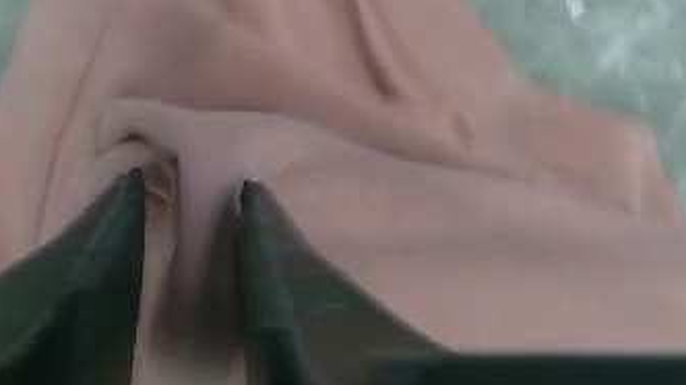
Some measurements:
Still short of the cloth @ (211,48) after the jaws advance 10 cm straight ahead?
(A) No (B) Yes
(A)
